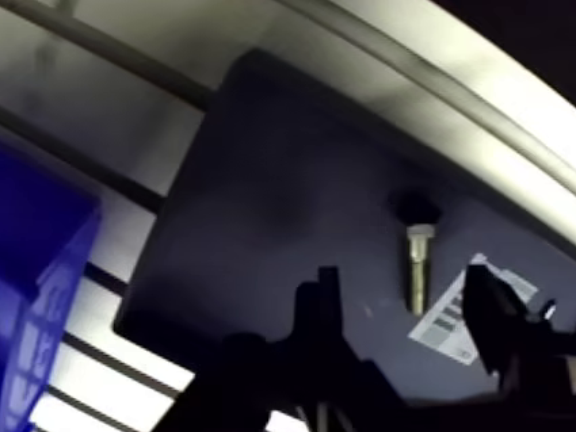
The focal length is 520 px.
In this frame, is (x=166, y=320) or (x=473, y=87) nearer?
(x=473, y=87)

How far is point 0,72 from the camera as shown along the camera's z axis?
192 millimetres

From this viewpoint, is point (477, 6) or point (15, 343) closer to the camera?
point (15, 343)

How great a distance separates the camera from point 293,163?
0.192 meters

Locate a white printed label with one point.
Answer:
(454, 312)

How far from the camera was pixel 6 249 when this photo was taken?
0.516 feet

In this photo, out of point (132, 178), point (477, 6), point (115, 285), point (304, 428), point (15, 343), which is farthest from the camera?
point (477, 6)

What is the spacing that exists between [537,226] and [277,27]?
0.121 metres

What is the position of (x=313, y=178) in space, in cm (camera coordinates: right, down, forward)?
(1.0, -1.4, 19.4)

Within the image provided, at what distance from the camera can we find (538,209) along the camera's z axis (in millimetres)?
197

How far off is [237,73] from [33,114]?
104 mm

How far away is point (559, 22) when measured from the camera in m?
0.907

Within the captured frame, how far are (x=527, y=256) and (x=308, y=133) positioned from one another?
0.339ft

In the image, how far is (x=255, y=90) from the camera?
179mm

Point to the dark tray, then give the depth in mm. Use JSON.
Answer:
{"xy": [267, 190], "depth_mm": 198}

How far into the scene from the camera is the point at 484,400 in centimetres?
23.7

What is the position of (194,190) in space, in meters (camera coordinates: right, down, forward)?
(-0.036, -0.010, 0.199)

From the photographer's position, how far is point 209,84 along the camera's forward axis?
0.189 meters

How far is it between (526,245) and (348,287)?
0.249 feet
